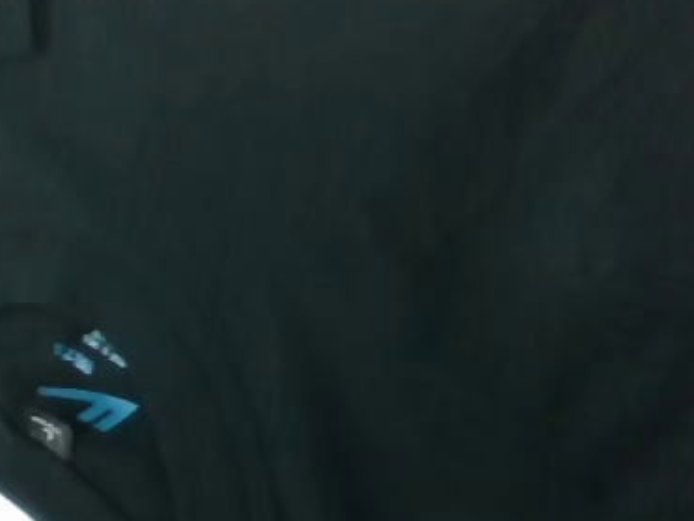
The distance between the camera and pixel [133, 75] comes out to 13.3 inches.
Looking through the camera, pixel [400, 198] is about 10.9 inches away.
Pixel [334, 430] lies at roughly 11.2 inches from the camera.
A string stretched from pixel [334, 430] to pixel [431, 254] would measure 2.0 inches.
The straight-line distance between pixel [400, 198] and pixel [83, 241] is 4.5 inches.
Pixel [133, 75] and pixel [553, 266] are 5.8 inches apart.
The estimated depth of pixel [553, 266] from the camera is 10.0 inches.
